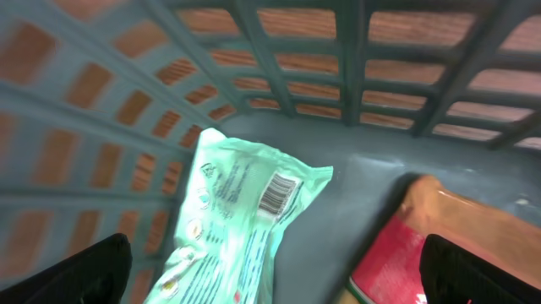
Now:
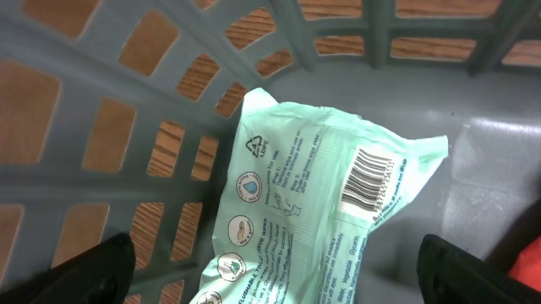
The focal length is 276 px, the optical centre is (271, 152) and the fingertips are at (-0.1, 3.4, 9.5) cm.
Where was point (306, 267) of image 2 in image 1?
[235, 253]
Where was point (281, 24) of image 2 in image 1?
[222, 92]
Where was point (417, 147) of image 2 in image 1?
[315, 173]
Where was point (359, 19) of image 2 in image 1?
[270, 93]
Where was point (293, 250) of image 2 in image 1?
[228, 242]
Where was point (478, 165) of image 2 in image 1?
[355, 186]
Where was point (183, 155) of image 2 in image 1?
[155, 178]
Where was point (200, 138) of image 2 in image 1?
[168, 164]
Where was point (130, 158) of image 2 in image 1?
[118, 180]
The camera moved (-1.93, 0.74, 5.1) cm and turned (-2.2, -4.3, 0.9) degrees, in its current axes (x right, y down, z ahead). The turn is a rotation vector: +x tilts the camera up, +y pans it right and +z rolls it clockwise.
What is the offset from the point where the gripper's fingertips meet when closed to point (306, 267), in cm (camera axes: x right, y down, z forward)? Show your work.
Match in image 1: (235, 253)
Lens distortion: small
With the camera's turn undone = (235, 253) rotated by (2.2, 4.3, -0.9) degrees = (258, 241)
Parallax in x = 258 − 306 = -48 px
Pixels from centre = 258 − 271 = -13 px
Depth = (focal length × move right − pixels from centre × move ahead) / parallax = (276 × (-1.93) − (-13) × 5.1) / (-48) = (-532.68 − (-66.3)) / (-48) = -466.38 / (-48) = 9.7 cm
Right of the camera = (x − centre x) × depth / focal length = (306 − 271) × 9.7 / 276 = 1.2 cm
Down from the camera = (y − centre y) × depth / focal length = (267 − 152) × 9.7 / 276 = 4.0 cm
Offset = (right, down, depth) − fingertips = (1.2, 4.0, 9.7) − (-0.1, 3.4, 9.5) = (1.3, 0.6, 0.2) cm
Between the fingers? yes
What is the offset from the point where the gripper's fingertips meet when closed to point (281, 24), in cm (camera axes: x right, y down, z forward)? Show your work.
Match in image 1: (222, 92)
Lens distortion: small
With the camera's turn undone = (222, 92) rotated by (2.2, 4.3, -0.9) degrees = (242, 82)
Parallax in y = 82 − 24 = 58 px
Pixels from centre = 82 − 152 = -70 px
Depth = (focal length × move down − pixels from centre × move ahead) / parallax = (276 × 0.74 − (-70) × 5.1) / 58 = (204.24 − (-357)) / 58 = 561.24 / 58 = 9.7 cm
Right of the camera = (x − centre x) × depth / focal length = (281 − 271) × 9.7 / 276 = 0.4 cm
Down from the camera = (y − centre y) × depth / focal length = (24 − 152) × 9.7 / 276 = -4.5 cm
Offset = (right, down, depth) − fingertips = (0.4, -4.5, 9.7) − (-0.1, 3.4, 9.5) = (0.5, -7.9, 0.2) cm
Between the fingers? no
